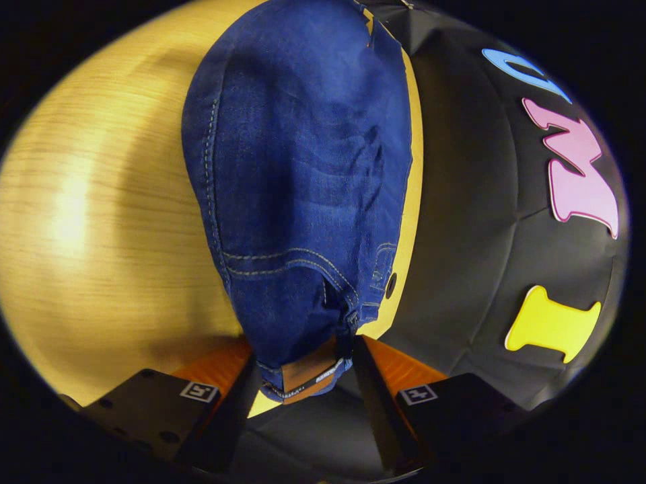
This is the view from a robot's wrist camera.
Operator: Is the spot at pixel [211, 279] in excess of 3 inches from the lens?
Robot: yes
Operator: In terms of distance from the camera, does the spot at pixel [428, 166] exceed the spot at pixel [463, 221]?
Robot: yes
Operator: Please estimate how far the spot at pixel [350, 387] lies from the spot at pixel [418, 269]. Roughly is fine.
Robot: about 17 inches
Operator: Which is further off, the spot at pixel [418, 269] or the spot at pixel [452, 265]?
Robot: the spot at pixel [418, 269]
Operator: Tell me the distance from the camera to the spot at pixel [350, 387]. Roughly is fine.
Robot: about 19 inches
Operator: Kindly provide the distance between the spot at pixel [211, 279] and the spot at pixel [452, 265]. Roughly is fine.
Robot: about 20 inches
